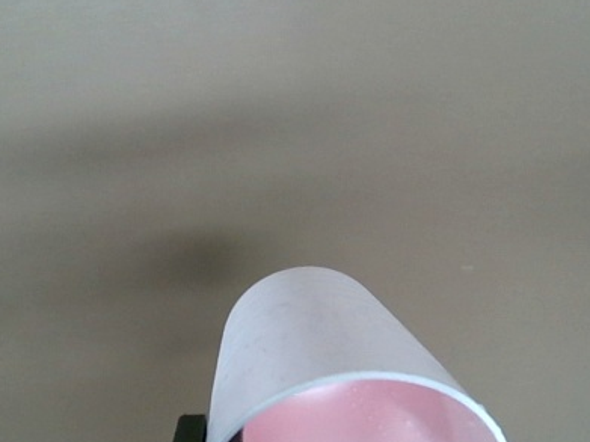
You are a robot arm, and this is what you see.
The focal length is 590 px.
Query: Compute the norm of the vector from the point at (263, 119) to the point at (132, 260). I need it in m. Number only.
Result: 0.122
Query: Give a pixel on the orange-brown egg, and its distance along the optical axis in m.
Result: Not in frame
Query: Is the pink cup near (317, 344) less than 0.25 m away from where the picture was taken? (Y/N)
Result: Y
